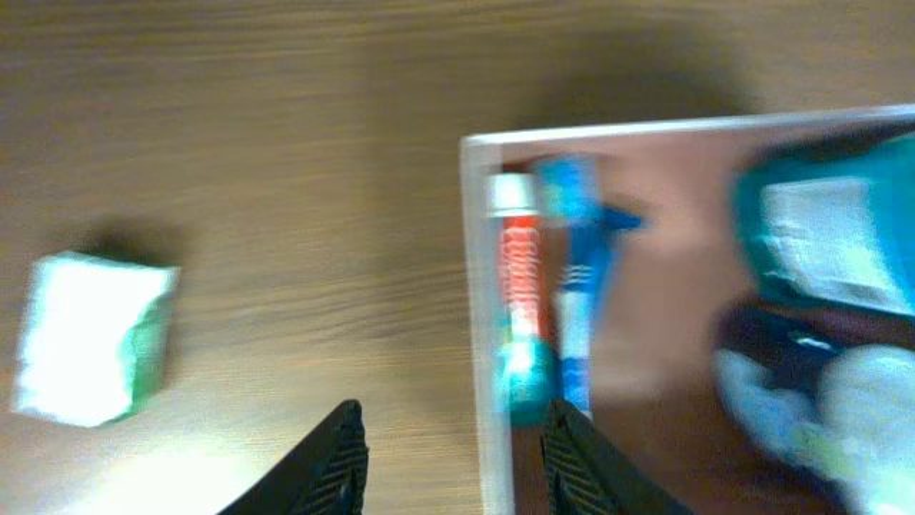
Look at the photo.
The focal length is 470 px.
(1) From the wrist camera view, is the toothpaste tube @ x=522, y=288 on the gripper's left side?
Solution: no
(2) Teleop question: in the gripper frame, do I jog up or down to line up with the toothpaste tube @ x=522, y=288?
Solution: down
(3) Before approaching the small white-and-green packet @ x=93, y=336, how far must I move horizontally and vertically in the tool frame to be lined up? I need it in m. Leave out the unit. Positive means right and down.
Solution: (-0.202, 0.079)
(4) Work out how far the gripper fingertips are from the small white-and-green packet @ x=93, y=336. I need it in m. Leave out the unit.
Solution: 0.258
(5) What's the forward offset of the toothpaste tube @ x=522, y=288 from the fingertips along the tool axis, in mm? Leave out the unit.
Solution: 162
